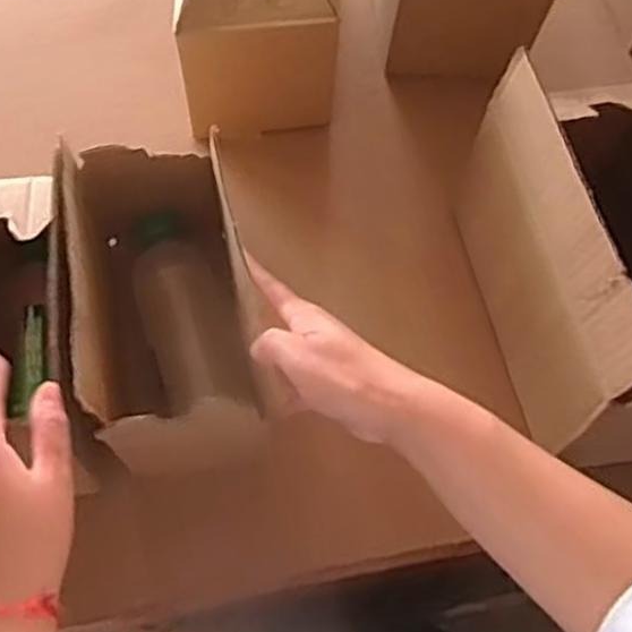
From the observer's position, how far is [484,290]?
2.278 feet

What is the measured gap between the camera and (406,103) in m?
0.767

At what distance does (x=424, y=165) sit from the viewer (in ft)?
2.462

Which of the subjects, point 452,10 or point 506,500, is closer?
point 506,500

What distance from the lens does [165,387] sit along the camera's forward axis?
624mm

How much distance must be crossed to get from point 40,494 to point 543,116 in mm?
368

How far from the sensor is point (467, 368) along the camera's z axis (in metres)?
0.704

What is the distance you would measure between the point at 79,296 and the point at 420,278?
32.5cm

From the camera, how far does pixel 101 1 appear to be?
796 millimetres

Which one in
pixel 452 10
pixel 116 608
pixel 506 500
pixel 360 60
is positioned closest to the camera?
pixel 506 500

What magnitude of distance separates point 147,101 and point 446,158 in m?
0.289

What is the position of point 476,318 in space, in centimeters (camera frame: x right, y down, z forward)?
(13.3, -0.2, 71.1)

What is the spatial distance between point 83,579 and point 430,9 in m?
0.533

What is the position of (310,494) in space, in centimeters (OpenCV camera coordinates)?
(-0.6, 12.8, 65.1)

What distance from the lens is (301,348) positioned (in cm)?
47.5

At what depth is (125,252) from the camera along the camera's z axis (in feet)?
2.314

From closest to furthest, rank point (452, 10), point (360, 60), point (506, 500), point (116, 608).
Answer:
point (506, 500) < point (116, 608) < point (452, 10) < point (360, 60)

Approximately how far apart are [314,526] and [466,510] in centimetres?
20.8

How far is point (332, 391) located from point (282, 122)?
373mm

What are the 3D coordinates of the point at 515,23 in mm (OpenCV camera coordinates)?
(178, -259, 698)

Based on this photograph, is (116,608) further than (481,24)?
No

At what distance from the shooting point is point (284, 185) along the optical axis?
0.757m
